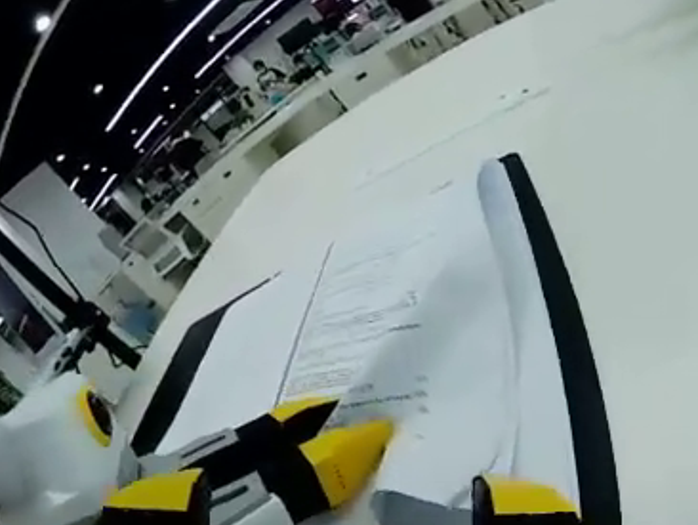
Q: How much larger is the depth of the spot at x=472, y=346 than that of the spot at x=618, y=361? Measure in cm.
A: 5 cm
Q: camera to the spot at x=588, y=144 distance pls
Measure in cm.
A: 27 cm
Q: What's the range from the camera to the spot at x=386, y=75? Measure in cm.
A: 213 cm
